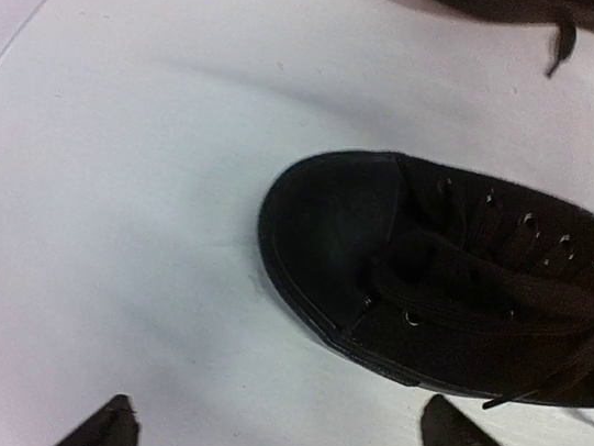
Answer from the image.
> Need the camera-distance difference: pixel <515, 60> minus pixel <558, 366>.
Pixel <515, 60> is 79 mm farther back.
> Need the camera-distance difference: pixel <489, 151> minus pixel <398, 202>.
Pixel <489, 151> is 42 mm farther back.
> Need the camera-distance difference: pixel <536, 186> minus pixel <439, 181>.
Pixel <536, 186> is 34 mm farther back.
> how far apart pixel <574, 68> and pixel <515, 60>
About 44 mm.
